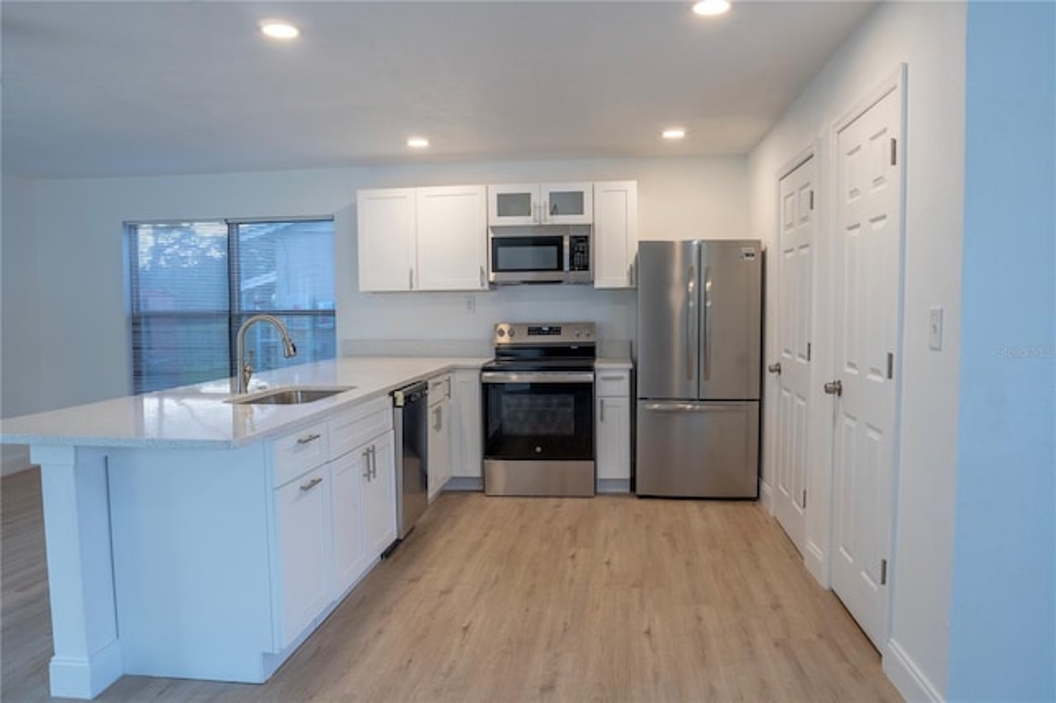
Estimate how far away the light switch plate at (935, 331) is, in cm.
188.7
